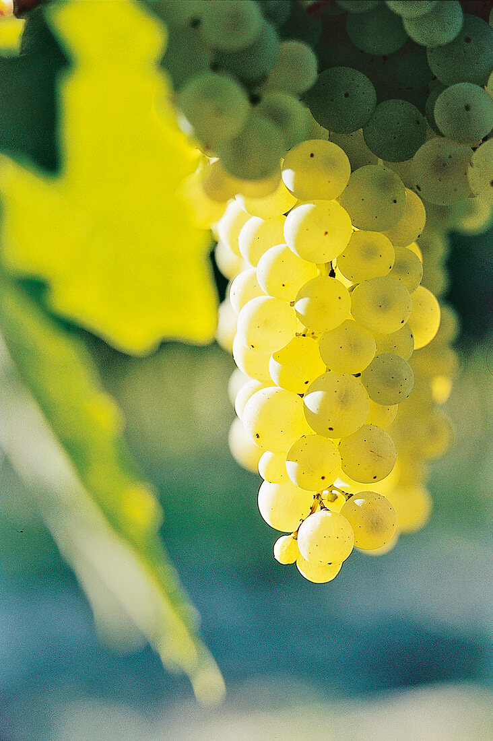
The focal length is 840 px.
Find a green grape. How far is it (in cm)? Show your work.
Position in the image: (214, 106)
Opposite edges: (194, 76), (234, 136)
Span in pixels = √((234 − 194)² + (136 − 76)²) = 72 px
Physical span ≈ 1.5 cm
Distance = focal length × physical span / span in pixels = 840 × 1.5 / 72 = 17.5 cm
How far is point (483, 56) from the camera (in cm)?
20.8
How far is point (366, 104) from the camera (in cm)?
21.2
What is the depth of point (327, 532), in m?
0.222
